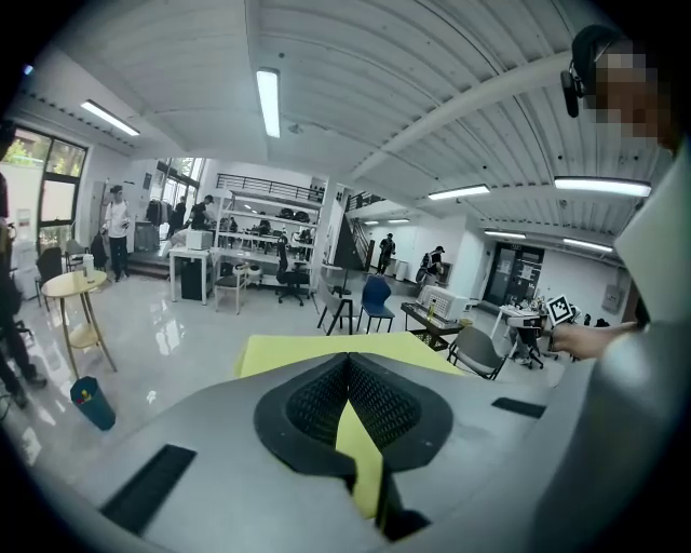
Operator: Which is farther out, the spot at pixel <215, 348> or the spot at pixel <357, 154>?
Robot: The spot at pixel <357, 154>, I'd say.
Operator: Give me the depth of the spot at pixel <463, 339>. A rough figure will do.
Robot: Maybe 1.6 m.
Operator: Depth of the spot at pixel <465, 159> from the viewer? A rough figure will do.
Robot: It's roughly 2.6 m from the lens.
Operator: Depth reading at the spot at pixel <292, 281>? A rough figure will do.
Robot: It's roughly 3.9 m from the lens.
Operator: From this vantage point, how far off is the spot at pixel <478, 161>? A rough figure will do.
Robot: Close to 2.5 m.
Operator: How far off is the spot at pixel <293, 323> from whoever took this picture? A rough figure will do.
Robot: Approximately 2.9 m.
